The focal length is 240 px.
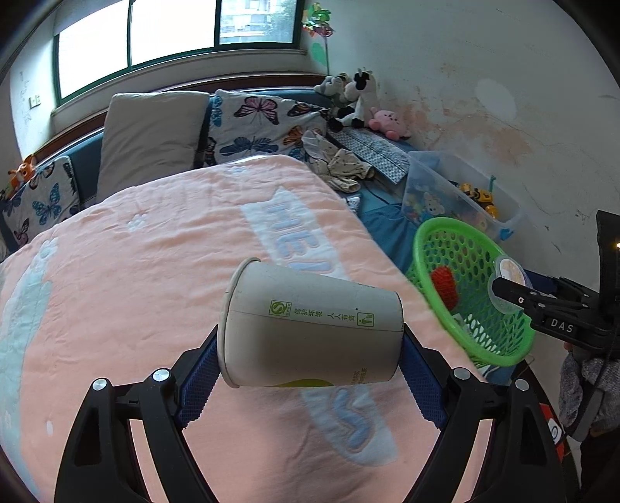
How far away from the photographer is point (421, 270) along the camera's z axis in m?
0.27

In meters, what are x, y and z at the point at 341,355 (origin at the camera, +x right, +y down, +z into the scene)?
(0.014, 0.041, 0.099)

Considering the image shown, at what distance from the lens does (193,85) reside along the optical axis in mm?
979

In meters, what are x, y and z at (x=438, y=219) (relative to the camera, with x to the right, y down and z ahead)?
(0.217, -0.074, 0.355)

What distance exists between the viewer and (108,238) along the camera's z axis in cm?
28.7

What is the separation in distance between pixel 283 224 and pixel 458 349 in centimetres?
28.0

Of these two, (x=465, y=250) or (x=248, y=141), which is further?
(x=248, y=141)

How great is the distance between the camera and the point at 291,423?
17.0 centimetres

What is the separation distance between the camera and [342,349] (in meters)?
0.10

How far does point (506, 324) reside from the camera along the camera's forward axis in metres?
0.31

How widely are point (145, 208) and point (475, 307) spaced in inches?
26.25

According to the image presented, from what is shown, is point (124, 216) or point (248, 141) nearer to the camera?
point (124, 216)

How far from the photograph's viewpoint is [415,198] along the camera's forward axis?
2.644ft

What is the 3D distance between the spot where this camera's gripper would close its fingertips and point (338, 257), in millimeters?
178

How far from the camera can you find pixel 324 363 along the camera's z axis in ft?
0.32

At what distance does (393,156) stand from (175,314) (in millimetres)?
996

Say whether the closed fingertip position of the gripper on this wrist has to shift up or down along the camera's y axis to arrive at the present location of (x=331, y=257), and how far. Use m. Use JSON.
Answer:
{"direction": "up", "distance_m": 0.042}

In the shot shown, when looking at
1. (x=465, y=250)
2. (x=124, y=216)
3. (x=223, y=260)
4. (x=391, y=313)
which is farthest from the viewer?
(x=465, y=250)

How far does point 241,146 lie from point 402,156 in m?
0.70

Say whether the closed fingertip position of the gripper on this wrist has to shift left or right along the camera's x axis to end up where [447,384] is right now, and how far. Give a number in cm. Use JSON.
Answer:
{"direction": "right", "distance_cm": 5.0}

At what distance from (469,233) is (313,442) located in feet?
1.38

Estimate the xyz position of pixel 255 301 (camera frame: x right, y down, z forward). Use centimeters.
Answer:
(-2.3, 1.6, 10.0)

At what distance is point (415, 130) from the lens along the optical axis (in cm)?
95.5

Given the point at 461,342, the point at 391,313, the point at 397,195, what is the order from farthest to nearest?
the point at 397,195, the point at 461,342, the point at 391,313

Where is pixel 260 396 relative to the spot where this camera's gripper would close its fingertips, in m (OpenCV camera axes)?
(-0.043, 0.082, 0.052)

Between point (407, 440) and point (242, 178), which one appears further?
point (242, 178)
